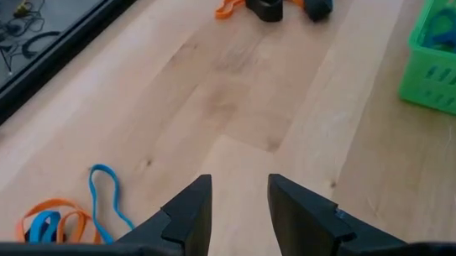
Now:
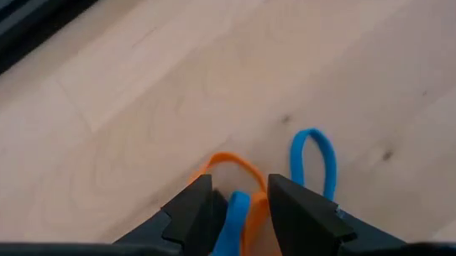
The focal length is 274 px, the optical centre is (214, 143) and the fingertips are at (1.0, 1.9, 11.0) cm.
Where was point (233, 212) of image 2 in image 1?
[43, 234]
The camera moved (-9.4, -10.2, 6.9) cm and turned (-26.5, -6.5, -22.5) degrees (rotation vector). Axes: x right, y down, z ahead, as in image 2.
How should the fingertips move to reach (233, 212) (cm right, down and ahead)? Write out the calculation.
Same point in image 1: (43, 234)
Lens distortion: small
Corrected for the turn = (43, 234) rotated by (26.5, 6.5, 22.5) degrees = (86, 43)
Disparity in y = 43 - 212 = -169 px
Pixels from centre = 43 - 143 = -100 px
Depth = (focal length * move down - pixels from centre * move ahead) / disparity = (274 * (-10.2) - (-100) * 6.9) / (-169) = (-2794.8 - (-690)) / (-169) = -2104.8 / (-169) = 12.5 cm
Right of the camera = (x - centre x) * depth / focal length = (233 - 214) * 12.5 / 274 = 0.9 cm
Down from the camera = (y - centre y) * depth / focal length = (212 - 143) * 12.5 / 274 = 3.1 cm
Offset = (right, down, depth) - fingertips = (0.9, 3.1, 12.5) - (1.0, 1.9, 11.0) = (-0.1, 1.2, 1.5) cm
If I closed now, would that point be between the fingertips? maybe
